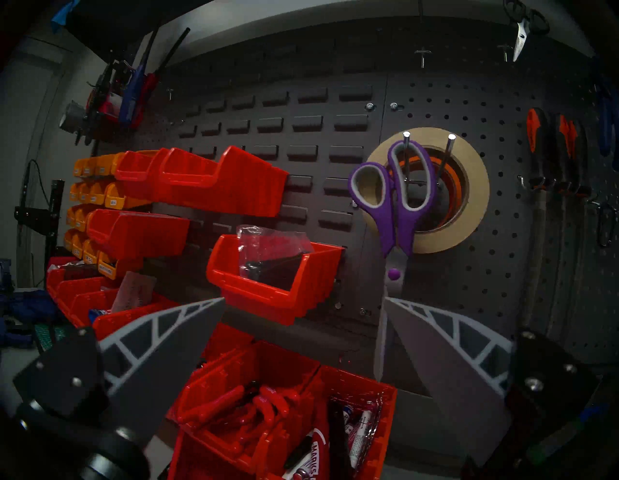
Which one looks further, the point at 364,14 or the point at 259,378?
the point at 364,14

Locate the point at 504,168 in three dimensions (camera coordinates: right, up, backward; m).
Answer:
(0.258, 0.090, -0.266)

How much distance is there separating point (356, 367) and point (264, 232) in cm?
24.6

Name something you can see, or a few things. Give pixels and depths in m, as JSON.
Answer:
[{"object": "hook", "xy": [407, 151], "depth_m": 0.202}]

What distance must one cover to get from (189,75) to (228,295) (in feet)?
1.856

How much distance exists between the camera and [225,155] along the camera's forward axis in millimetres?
241

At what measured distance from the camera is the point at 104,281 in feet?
1.575

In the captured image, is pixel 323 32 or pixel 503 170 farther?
pixel 323 32

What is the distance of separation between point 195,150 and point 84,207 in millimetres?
431

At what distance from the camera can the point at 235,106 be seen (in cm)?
44.1

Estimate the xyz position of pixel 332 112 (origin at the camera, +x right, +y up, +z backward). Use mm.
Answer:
(43, 201, -363)

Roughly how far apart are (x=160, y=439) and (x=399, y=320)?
411 mm

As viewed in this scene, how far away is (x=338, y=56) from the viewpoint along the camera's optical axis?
362mm

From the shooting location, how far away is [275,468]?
0.184 m

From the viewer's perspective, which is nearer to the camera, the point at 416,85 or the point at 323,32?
the point at 416,85

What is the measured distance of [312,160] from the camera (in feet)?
1.224

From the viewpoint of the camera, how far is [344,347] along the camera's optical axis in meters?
0.345

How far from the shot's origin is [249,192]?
298mm
